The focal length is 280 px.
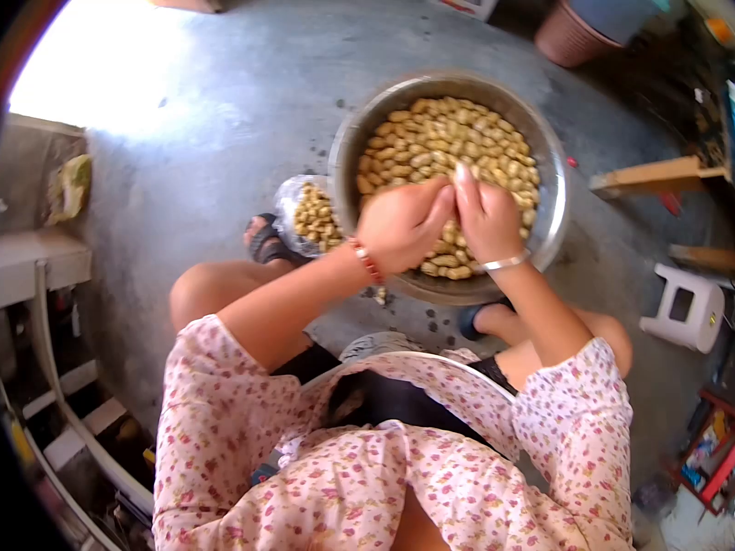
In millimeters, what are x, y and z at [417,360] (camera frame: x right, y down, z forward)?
(69, 121, 384)

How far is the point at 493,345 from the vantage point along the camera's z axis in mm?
742

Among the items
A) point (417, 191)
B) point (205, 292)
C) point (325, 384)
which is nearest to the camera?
point (417, 191)

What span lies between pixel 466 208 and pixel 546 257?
0.628 feet

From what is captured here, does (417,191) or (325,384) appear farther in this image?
(325,384)

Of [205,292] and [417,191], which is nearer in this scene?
[417,191]

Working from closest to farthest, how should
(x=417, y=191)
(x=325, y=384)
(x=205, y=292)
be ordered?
(x=417, y=191), (x=205, y=292), (x=325, y=384)

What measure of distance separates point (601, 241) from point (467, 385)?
28.98 inches

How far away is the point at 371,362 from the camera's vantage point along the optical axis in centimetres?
36.6

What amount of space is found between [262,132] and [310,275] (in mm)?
689

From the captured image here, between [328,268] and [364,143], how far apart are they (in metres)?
0.22

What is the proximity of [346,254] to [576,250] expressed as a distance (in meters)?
0.81

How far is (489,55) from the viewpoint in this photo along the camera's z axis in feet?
2.09

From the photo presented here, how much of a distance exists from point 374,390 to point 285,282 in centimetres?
20.8

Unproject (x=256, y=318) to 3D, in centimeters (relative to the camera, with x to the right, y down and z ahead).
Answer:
(-11.0, 4.1, 26.3)

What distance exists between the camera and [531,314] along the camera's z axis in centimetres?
25.3

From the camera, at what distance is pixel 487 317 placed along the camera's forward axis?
0.68 meters

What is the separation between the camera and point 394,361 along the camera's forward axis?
0.37 m

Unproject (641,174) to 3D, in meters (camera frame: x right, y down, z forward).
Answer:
(0.713, -0.278, 0.447)

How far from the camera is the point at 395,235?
0.843 feet

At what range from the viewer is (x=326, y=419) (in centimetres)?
36.8

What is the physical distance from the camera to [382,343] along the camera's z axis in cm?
69.7

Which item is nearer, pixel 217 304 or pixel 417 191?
pixel 417 191
